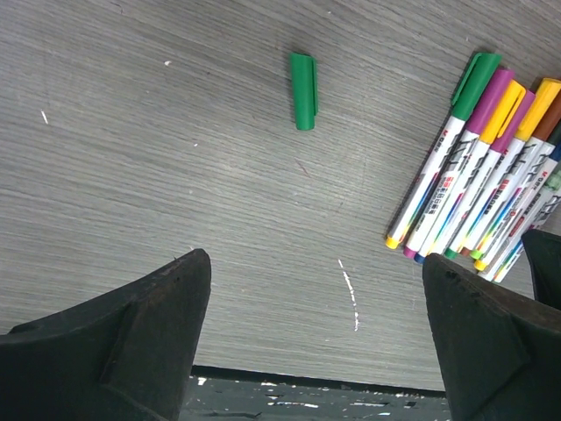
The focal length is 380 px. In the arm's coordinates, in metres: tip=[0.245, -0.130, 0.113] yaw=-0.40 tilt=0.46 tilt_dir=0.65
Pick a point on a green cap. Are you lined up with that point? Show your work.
Green cap: pixel (301, 61)
Where the gripper would land: (278, 170)
Error right in the picture: about 0.013 m
Error up in the picture: about 0.064 m
Picture right, in the arm's axes = (cos(yaw), sin(yaw)) = (cos(-0.40), sin(-0.40)) = (0.921, -0.389)
Picture up, in the arm's axes = (-sin(yaw), cos(yaw)) = (0.389, 0.921)
Move = error right * picture right + error up * picture up = 0.013 * (0.921, -0.389) + 0.064 * (0.389, 0.921) = (0.037, 0.054) m
New position = tip + move = (0.245, -0.130) + (0.037, 0.054) = (0.282, -0.076) m
Distance to move = sqrt(0.037^2 + 0.054^2) = 0.065 m
Lined up (within 0.02 m)? 0.065 >= 0.02, so no
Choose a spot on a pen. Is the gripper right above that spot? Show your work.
Pen: pixel (483, 66)
Where the gripper would land: (278, 170)
Error right in the picture: about 0.121 m
Error up in the picture: about 0.060 m
Picture right, in the arm's axes = (cos(yaw), sin(yaw)) = (cos(-0.40), sin(-0.40)) = (0.921, -0.389)
Picture up, in the arm's axes = (-sin(yaw), cos(yaw)) = (0.389, 0.921)
Move = error right * picture right + error up * picture up = 0.121 * (0.921, -0.389) + 0.060 * (0.389, 0.921) = (0.135, 0.008) m
New position = tip + move = (0.245, -0.130) + (0.135, 0.008) = (0.380, -0.122) m
Distance to move = sqrt(0.135^2 + 0.008^2) = 0.135 m
Lined up (within 0.02 m)? 0.135 >= 0.02, so no
